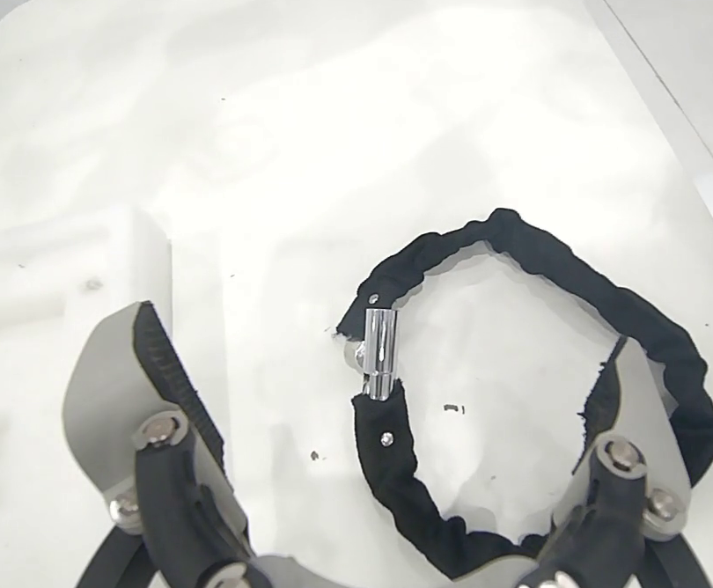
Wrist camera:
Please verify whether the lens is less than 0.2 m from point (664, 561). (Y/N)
Y
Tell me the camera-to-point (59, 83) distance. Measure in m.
0.412 m
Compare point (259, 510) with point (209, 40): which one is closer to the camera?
Point (259, 510)
